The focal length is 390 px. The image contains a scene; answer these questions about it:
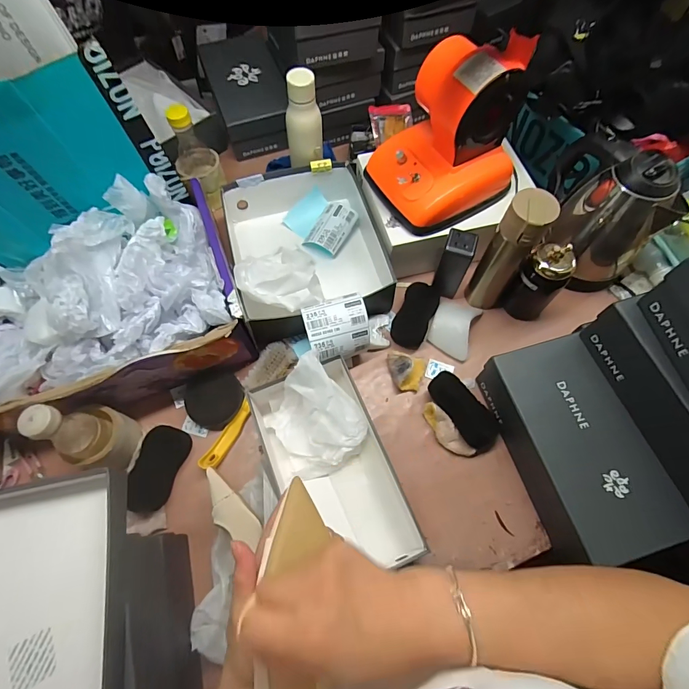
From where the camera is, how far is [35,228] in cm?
62.9

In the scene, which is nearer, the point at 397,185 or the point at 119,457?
the point at 119,457

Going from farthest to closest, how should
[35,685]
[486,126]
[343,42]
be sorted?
[343,42] → [486,126] → [35,685]

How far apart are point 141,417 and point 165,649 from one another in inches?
13.22

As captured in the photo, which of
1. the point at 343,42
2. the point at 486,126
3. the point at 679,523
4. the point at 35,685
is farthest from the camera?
the point at 343,42

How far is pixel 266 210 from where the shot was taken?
799 mm

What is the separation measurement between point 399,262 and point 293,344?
0.256m

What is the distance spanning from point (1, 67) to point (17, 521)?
0.509 m

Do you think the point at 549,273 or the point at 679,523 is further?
the point at 549,273

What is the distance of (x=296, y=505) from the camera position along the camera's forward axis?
0.339 m

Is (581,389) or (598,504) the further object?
(581,389)

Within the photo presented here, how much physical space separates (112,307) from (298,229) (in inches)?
15.17

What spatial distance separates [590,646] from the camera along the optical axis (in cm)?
25.0

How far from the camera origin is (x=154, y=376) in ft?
1.992

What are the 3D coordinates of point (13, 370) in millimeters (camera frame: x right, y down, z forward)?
(-471, 37, 550)

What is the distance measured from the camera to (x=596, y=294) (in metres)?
0.742

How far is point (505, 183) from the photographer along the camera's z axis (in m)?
0.665

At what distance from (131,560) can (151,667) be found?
4.14 inches

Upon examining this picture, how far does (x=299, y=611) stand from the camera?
238mm

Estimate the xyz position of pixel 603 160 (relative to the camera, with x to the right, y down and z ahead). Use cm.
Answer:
(40.3, -28.7, 60.2)

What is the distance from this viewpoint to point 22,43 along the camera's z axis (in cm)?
43.2

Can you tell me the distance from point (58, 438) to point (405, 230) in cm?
60.6

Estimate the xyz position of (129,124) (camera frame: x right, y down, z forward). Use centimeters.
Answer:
(-30.7, -31.4, 55.3)
